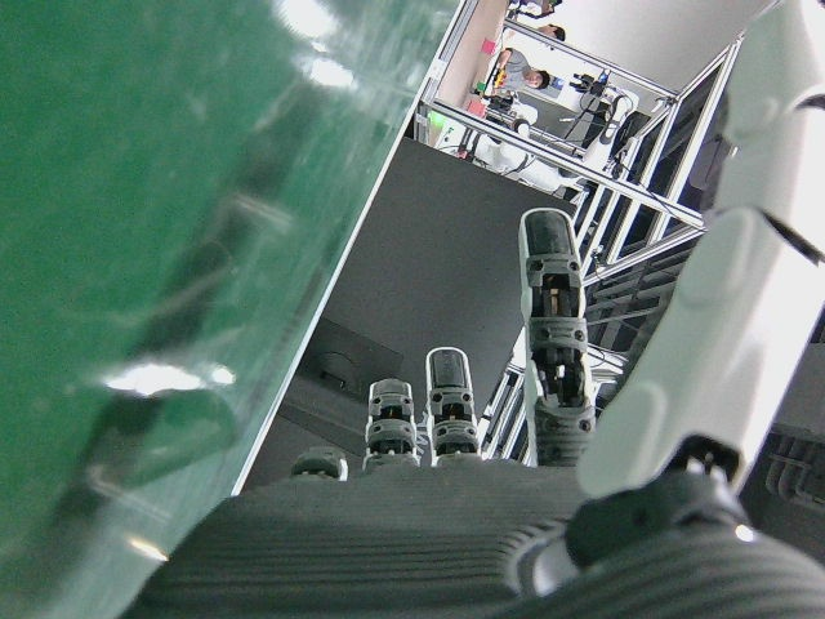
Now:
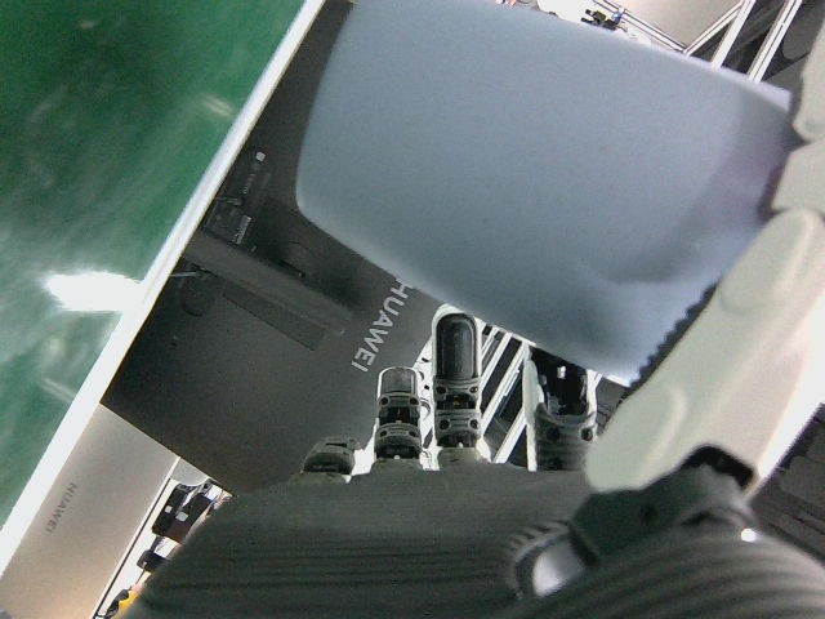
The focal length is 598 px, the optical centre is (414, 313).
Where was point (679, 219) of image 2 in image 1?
out of view
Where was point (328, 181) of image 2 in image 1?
hidden
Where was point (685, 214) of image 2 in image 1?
out of view
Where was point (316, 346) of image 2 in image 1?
hidden
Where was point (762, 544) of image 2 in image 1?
on the gripper
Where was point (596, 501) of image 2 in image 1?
on the gripper
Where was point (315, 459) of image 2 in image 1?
on the gripper
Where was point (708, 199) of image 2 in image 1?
out of view
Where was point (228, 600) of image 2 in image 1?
on the gripper
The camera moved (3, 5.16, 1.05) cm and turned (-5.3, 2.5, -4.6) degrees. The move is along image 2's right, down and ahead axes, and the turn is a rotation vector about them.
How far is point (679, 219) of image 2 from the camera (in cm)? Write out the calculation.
In image 1: out of view, so can't triangulate
Depth ≈ 10.2 cm
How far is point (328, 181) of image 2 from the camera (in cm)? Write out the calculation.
In image 1: hidden, so can't triangulate
Depth ≈ 12.4 cm
